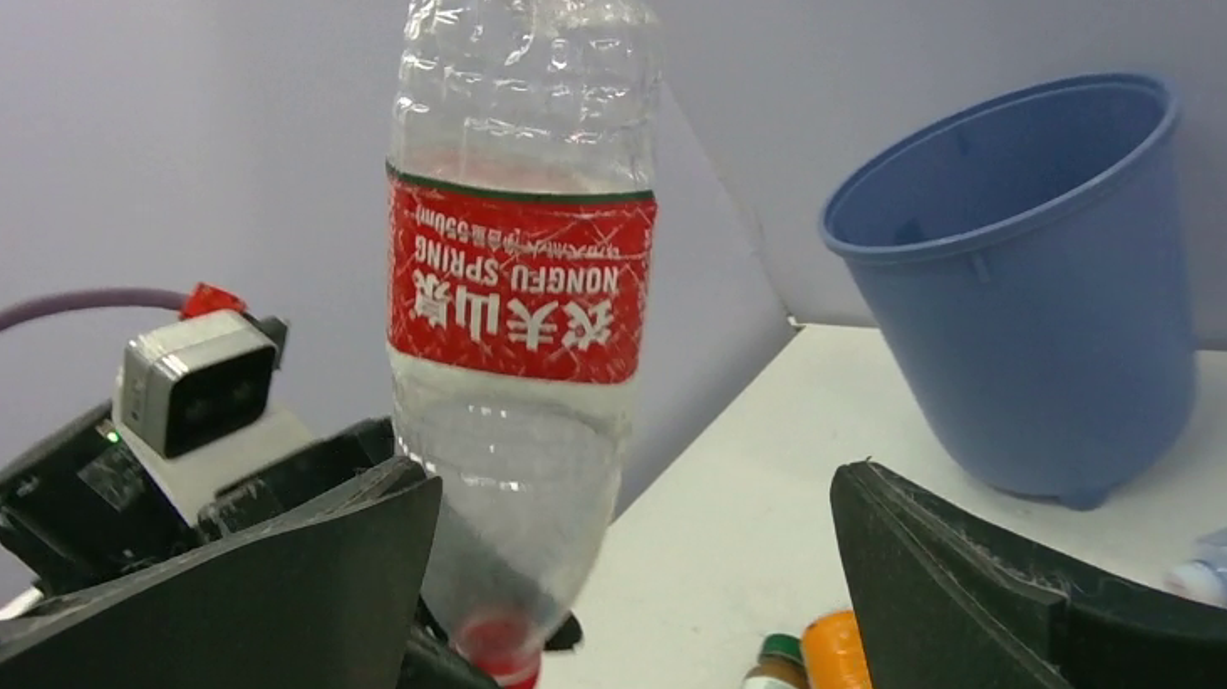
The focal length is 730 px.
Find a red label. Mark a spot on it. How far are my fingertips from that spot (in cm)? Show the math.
Where the fingertips would meet: pixel (632, 474), depth ~ 14.9 cm
Red label: pixel (517, 267), depth ~ 17.0 cm
Ahead = object depth - fingertip depth = 17.0 - 14.9 = 2.1 cm
Right of the fingertips ~ -2.7 cm
Down from the fingertips ~ -4.6 cm
Distance = sqrt(ahead**2 + right**2 + down**2) = sqrt(2.1**2 + (-2.7)**2 + (-4.6)**2) = 5.7 cm
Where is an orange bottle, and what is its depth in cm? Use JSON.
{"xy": [837, 666], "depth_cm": 50.3}
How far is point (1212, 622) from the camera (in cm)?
6.7
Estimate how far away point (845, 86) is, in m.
0.734
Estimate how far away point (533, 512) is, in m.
0.202
